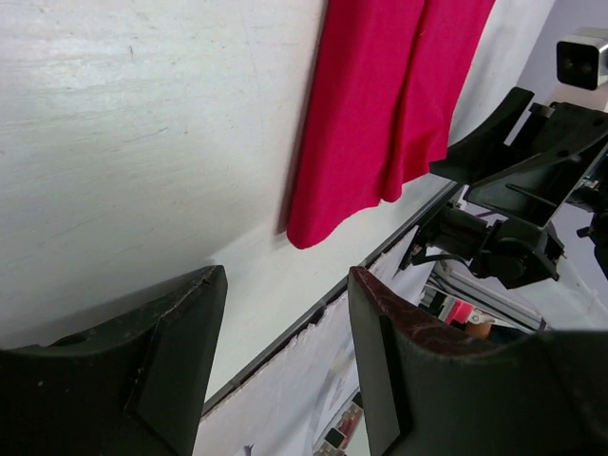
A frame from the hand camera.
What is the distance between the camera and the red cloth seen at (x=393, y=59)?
0.178 m
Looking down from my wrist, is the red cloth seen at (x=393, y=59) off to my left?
No
